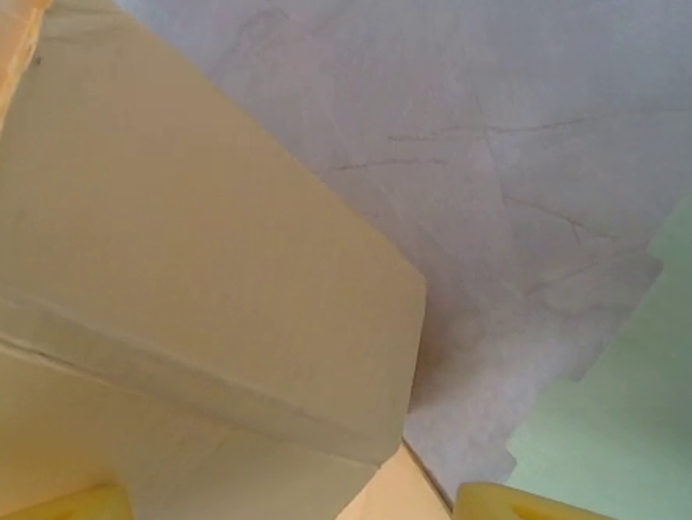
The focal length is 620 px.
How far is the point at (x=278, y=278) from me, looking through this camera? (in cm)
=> 10.2 cm.
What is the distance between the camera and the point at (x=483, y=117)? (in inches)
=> 6.0 in.
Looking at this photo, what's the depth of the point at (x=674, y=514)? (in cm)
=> 11.6 cm.
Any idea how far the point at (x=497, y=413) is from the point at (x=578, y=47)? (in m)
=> 0.082 m.
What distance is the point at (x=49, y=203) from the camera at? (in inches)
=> 2.9 in.
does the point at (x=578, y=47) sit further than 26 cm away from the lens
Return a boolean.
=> False
